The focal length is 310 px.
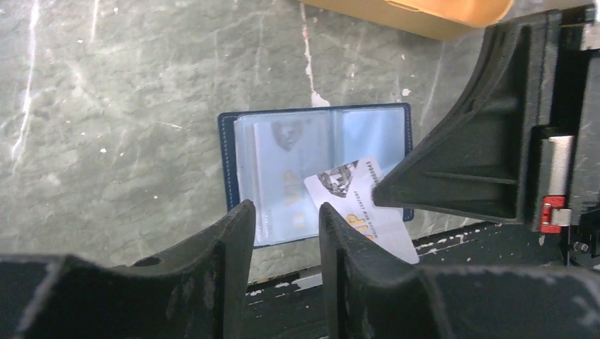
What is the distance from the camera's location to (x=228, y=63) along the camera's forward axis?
21.5 centimetres

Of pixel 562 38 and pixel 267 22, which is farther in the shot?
pixel 267 22

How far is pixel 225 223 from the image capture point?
10.9cm

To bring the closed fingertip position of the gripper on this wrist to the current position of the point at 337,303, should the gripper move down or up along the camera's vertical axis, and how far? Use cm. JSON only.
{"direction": "down", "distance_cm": 1.7}

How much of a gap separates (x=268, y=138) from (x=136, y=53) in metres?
0.102

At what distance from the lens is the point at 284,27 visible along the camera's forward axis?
0.223 metres

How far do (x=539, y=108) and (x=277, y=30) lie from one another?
16.8 centimetres

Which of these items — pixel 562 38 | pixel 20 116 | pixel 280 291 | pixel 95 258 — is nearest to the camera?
pixel 562 38

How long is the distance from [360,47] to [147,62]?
0.157 meters

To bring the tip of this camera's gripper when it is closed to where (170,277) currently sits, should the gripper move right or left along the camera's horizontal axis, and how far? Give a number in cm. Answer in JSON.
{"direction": "left", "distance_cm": 1.8}

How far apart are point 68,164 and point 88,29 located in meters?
0.086

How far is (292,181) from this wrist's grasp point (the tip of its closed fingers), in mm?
76

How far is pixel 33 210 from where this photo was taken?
0.191 metres

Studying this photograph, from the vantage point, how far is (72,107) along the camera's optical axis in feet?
0.625

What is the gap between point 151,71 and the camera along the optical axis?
7.92 inches

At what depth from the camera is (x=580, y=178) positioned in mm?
133

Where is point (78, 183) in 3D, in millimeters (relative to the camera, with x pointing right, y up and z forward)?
(-144, -8, 197)

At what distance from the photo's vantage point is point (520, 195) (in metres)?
0.154

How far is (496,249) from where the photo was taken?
31.2 cm

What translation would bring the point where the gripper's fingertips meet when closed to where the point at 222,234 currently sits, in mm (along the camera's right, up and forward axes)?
(-18, -3, -51)

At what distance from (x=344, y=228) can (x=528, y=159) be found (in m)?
0.107

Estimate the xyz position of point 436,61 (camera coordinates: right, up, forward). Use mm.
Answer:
(120, 96, 265)

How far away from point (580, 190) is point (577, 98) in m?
0.041

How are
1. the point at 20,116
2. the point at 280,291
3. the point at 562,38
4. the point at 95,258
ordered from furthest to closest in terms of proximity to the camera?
the point at 280,291
the point at 95,258
the point at 20,116
the point at 562,38

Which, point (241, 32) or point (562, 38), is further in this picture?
point (241, 32)

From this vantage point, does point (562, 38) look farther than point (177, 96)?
No

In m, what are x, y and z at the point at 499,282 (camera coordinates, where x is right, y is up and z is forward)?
(0.022, -0.012, 0.033)
